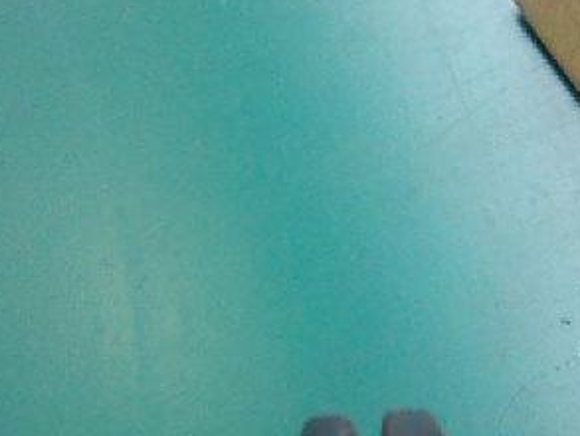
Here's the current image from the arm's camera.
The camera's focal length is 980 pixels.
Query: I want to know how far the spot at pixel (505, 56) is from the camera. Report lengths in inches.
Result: Roughly 15.5 in
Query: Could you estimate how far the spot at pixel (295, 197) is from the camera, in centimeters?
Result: Roughly 39.7 cm
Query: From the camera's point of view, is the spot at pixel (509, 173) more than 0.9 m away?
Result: No
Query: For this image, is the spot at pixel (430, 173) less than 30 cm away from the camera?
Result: No
